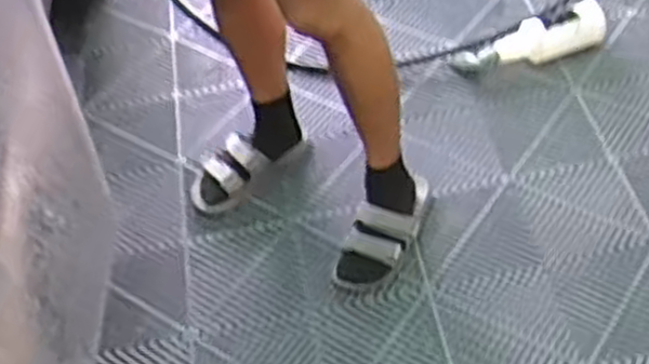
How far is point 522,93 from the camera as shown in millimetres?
1595

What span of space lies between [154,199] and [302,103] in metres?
0.34

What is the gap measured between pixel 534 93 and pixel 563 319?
50.8cm

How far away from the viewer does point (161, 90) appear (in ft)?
5.47

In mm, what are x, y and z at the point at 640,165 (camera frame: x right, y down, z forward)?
(560, -29, 1454)

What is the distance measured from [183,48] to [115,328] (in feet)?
2.24

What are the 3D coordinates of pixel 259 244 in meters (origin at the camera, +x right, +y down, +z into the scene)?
(-0.110, 0.105, 1.396)

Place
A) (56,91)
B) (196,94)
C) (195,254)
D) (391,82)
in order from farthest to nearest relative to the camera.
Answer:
1. (196,94)
2. (195,254)
3. (391,82)
4. (56,91)

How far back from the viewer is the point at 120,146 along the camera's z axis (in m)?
1.59

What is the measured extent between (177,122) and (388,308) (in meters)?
0.58

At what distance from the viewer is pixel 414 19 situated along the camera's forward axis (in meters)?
1.75

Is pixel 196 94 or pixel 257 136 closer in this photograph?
pixel 257 136

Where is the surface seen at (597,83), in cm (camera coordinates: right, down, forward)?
(52.9, -19.1, 159.9)

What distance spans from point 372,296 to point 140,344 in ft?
1.20

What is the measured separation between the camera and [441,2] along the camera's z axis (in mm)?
1788

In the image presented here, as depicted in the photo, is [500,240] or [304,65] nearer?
[500,240]

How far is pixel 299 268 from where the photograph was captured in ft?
4.47

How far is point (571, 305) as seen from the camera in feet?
4.18

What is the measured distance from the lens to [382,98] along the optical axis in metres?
1.26

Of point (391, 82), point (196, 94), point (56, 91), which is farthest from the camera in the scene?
point (196, 94)

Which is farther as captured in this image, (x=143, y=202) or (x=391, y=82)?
(x=143, y=202)

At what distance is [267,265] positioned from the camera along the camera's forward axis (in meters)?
1.37

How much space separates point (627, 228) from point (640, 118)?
0.906ft
